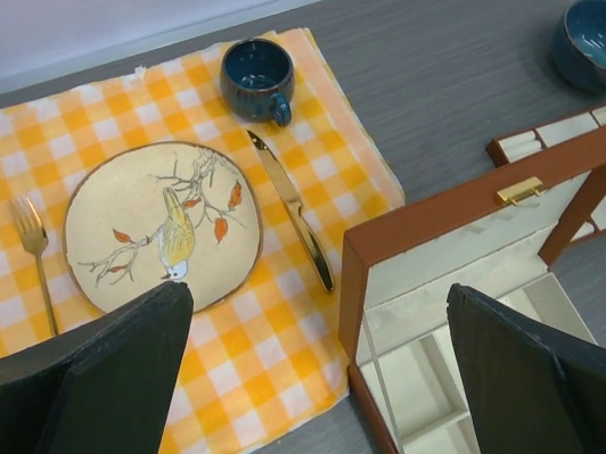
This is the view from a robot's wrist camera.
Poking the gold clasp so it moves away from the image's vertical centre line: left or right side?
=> left
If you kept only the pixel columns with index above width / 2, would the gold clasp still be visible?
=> yes
